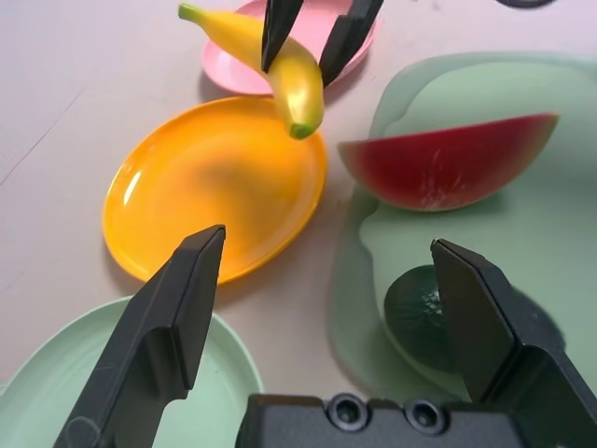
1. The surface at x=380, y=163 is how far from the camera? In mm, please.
roughly 228 mm
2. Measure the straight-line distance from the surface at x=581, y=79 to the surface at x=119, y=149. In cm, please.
roughly 44.1 cm
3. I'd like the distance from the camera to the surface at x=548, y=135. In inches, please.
roughly 8.1 in
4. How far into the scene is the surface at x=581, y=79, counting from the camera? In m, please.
roughly 0.290 m
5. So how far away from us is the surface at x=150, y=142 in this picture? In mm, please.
roughly 377 mm
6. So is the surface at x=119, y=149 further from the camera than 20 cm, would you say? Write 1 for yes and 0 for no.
1
